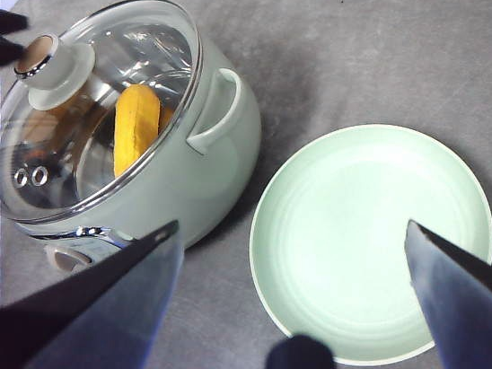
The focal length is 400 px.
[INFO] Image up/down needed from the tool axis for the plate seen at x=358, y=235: down
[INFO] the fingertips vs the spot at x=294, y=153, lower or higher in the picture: lower
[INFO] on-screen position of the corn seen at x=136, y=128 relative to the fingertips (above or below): above
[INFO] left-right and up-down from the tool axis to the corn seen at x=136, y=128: left by 16 centimetres, then down by 5 centimetres
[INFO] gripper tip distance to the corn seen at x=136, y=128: 32 centimetres
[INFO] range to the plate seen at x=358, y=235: 35 centimetres
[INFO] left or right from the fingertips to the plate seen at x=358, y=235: right
